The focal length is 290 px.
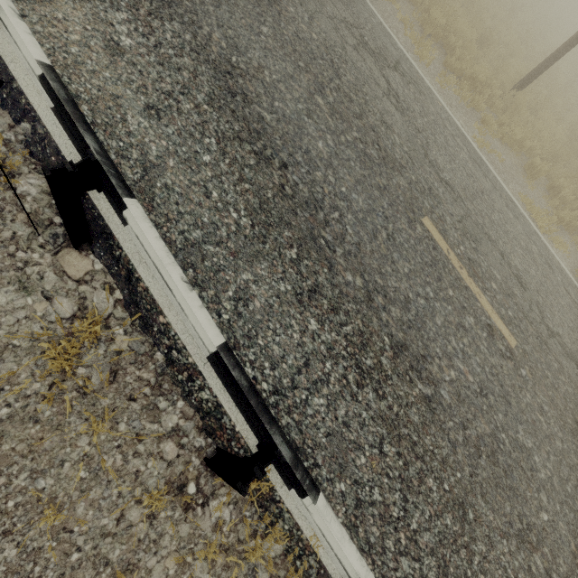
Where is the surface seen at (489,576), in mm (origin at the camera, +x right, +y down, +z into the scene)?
(1871, 2690, 2703)

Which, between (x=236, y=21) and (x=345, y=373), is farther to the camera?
(x=236, y=21)

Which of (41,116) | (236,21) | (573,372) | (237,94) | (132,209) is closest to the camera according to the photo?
(132,209)

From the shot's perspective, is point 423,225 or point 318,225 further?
point 423,225

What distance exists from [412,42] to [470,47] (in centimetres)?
223

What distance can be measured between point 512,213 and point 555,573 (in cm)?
563

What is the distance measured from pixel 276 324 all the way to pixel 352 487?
1.53m

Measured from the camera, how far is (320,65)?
4465 mm

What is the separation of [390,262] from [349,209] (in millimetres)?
839

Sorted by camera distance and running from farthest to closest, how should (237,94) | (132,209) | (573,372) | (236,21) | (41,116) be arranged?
(573,372) → (236,21) → (237,94) → (41,116) → (132,209)

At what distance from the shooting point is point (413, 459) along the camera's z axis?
2789mm

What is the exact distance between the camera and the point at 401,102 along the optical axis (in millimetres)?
5320

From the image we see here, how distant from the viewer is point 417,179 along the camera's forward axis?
4.55 metres

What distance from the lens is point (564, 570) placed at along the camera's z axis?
3.08 m

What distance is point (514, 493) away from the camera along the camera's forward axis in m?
3.16

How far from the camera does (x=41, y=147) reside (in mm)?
2434

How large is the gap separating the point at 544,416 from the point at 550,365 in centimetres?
93

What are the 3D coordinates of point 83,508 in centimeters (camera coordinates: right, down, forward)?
(-132, 140, 185)

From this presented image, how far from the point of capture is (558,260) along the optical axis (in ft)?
20.3

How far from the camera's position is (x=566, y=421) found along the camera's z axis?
4008 millimetres

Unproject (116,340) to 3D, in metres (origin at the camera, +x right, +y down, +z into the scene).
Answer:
(-1.33, 0.39, 2.23)

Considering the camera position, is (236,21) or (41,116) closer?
(41,116)

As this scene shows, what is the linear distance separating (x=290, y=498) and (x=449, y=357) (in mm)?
2391
